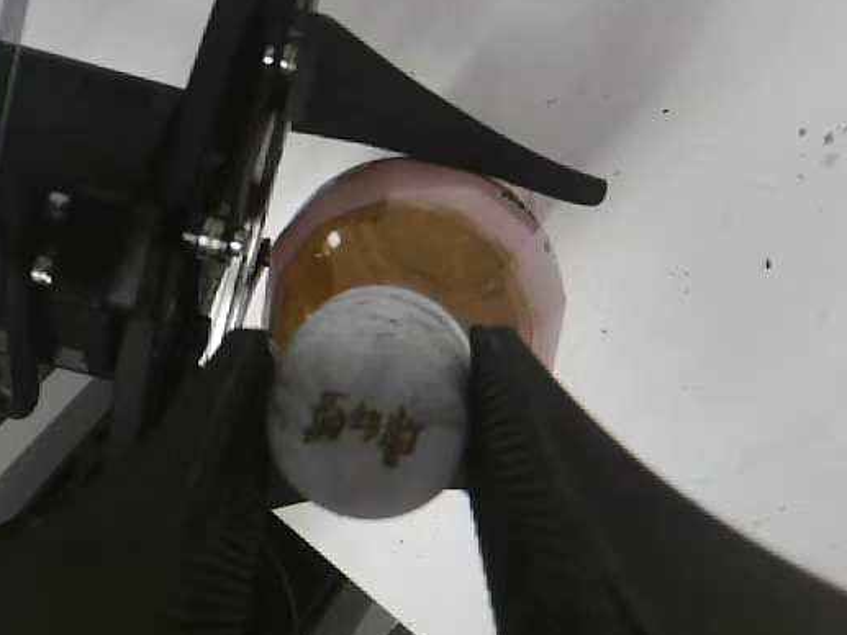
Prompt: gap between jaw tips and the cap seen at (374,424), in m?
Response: ~0.017 m.

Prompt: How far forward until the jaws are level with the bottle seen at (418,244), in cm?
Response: ~2.8 cm.

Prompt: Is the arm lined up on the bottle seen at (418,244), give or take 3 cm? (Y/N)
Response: Y.

